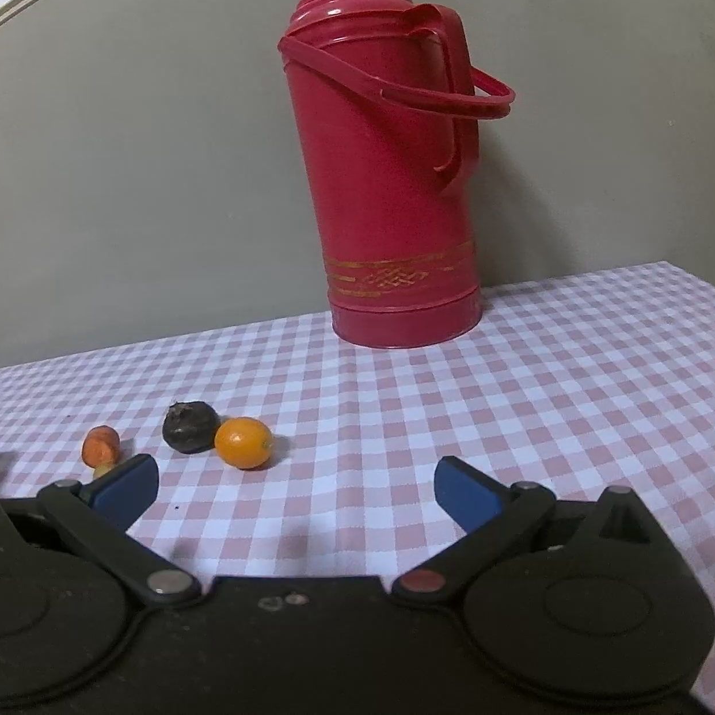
If the orange fruit located at (x=243, y=443) were picked up and set down at the red thermos, which way would it have moved across the image: left or right? Answer: right
Answer down or up: on screen, which way is the red thermos from the orange fruit located at (x=243, y=443)? Answer: up
Is the orange fruit located at (x=243, y=443) less than 0.91 inches wide? Answer yes or no. Answer: no
